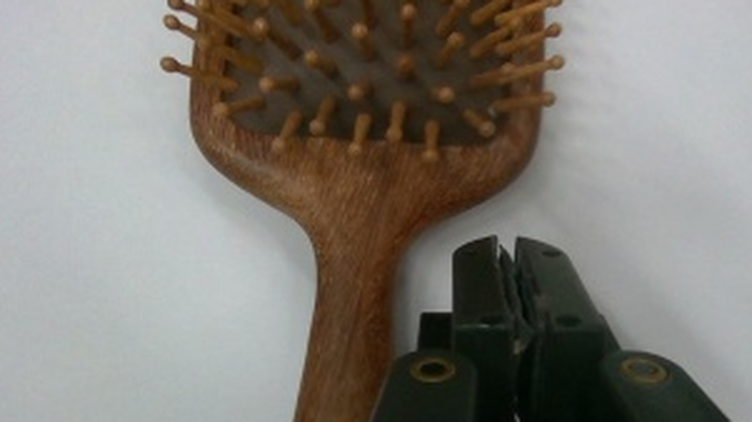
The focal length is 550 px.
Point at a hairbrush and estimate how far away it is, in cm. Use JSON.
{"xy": [368, 66], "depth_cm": 11.6}
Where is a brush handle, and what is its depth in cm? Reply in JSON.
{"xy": [351, 338], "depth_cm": 11.2}
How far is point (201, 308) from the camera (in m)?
0.127
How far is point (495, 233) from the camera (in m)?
0.135
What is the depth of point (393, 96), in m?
0.119
